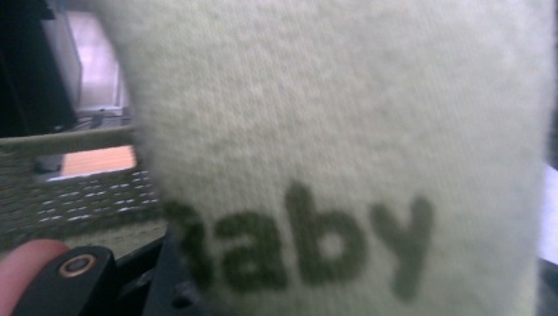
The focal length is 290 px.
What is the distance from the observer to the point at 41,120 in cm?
115.9

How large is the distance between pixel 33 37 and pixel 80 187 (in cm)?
114.7

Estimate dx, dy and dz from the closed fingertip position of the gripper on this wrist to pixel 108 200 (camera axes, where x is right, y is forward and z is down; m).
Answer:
(-0.189, 0.186, 0.043)

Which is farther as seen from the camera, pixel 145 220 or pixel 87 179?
pixel 145 220

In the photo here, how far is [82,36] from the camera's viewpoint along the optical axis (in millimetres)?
2188

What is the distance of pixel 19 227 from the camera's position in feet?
0.906

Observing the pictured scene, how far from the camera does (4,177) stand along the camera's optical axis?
0.238 m

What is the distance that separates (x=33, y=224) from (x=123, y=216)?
0.078 meters

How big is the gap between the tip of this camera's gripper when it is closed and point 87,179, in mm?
255

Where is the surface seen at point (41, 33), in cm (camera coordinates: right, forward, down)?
(-89.0, 106.2, -46.7)

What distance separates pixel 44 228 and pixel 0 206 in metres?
0.043

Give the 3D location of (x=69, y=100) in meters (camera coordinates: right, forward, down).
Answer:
(-0.954, 1.288, -0.262)

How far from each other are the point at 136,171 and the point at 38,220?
0.343 ft

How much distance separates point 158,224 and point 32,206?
11.4cm

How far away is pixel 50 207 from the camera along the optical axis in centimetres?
27.7

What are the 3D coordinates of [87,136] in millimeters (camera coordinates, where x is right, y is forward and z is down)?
(-164, 243, -19)

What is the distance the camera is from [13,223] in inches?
10.70

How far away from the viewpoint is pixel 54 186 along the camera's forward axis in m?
0.266

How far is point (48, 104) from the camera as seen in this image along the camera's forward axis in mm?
1174

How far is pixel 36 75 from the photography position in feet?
3.571

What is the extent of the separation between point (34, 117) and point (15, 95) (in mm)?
117
